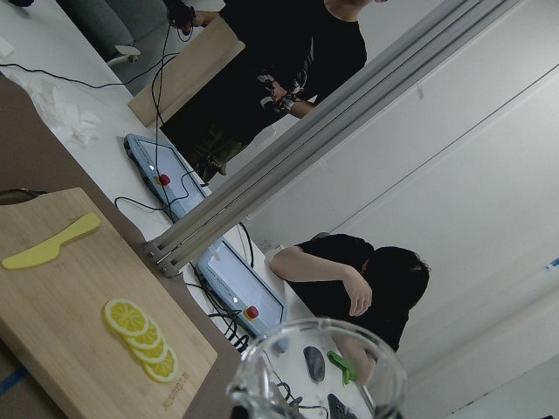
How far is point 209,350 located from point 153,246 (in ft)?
0.604

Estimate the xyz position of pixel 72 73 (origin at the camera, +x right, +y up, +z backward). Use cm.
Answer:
(-56.0, 36.2, -108.4)

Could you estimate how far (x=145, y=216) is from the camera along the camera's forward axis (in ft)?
3.044

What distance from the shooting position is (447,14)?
1.723 feet

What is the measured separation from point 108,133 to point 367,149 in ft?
5.659

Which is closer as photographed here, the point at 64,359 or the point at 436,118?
the point at 64,359

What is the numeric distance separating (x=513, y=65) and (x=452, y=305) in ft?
4.822

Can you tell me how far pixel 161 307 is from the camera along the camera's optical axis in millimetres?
576

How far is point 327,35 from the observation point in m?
1.515

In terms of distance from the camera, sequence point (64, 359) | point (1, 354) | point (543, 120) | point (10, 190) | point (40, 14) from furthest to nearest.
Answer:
point (543, 120), point (40, 14), point (10, 190), point (64, 359), point (1, 354)

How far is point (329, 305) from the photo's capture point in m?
1.445

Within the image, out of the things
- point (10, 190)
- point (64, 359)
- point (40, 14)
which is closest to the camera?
point (64, 359)

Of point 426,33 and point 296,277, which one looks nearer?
point 426,33

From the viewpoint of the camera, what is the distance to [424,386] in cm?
228.4

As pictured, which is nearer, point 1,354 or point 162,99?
point 1,354

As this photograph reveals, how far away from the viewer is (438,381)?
225.4 cm

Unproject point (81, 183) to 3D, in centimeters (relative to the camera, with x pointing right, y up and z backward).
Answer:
(-31.3, 3.8, -63.5)

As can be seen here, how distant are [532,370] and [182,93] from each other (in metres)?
1.995

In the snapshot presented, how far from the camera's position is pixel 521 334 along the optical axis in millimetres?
2150

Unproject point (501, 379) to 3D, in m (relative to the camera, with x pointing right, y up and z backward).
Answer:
(1.113, -0.862, -2.025)

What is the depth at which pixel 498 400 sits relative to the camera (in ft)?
6.466

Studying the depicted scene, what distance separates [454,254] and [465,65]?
1.124 m

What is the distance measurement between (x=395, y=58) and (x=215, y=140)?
3.757 ft
